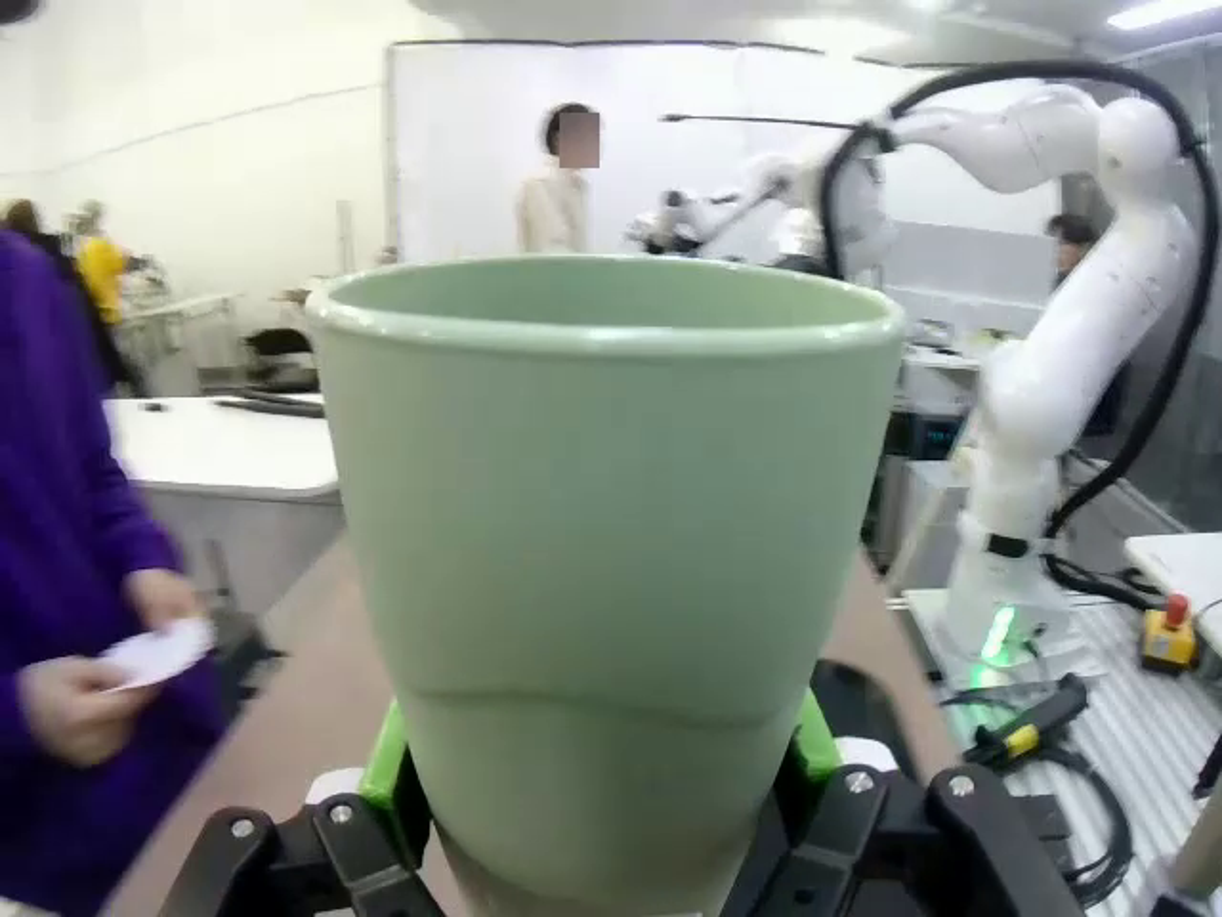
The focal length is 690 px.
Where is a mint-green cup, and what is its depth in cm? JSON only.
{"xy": [608, 459], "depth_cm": 6.0}
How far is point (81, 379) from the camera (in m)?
0.55
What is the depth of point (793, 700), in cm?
8.7
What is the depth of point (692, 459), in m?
0.06
